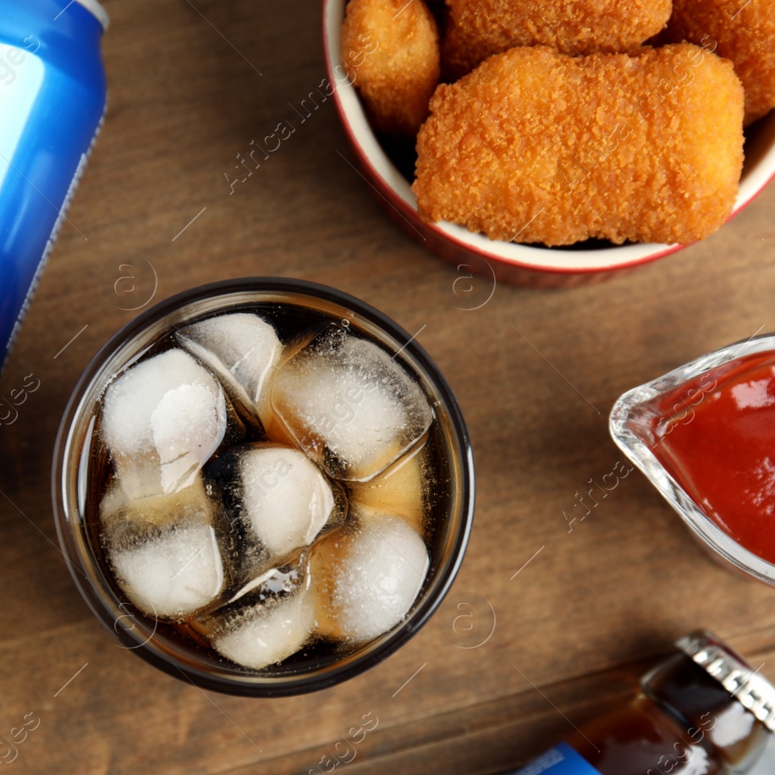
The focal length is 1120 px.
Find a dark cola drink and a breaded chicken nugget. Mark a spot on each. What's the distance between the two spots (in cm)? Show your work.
Dark cola drink: pixel (268, 487), depth ≈ 20.5 cm
Breaded chicken nugget: pixel (586, 146), depth ≈ 20.8 cm
Difference across the image ≈ 8.6 cm
Depth difference = 20.8 - 20.5 = 0.3 cm
Straight-line distance = √(difference across the image² + depth difference²) = √(8.6² + 0.3²) = 8.6 cm
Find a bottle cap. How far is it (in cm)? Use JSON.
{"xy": [739, 679], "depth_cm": 23.5}
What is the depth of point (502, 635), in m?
0.254
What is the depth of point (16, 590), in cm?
25.3
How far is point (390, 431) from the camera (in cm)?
21.1
